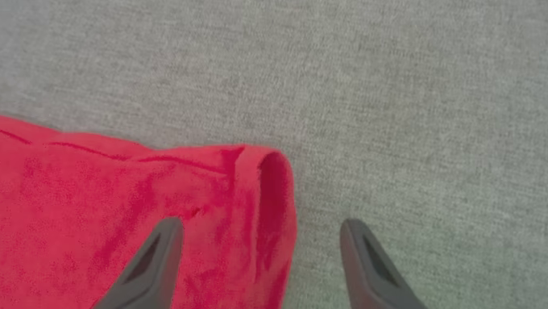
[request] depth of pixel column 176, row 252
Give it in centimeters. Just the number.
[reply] 9.4
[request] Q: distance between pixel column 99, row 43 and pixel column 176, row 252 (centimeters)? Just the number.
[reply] 11.4
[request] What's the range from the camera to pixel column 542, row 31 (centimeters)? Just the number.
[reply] 16.5
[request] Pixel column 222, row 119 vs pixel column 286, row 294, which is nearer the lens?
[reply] pixel column 286, row 294
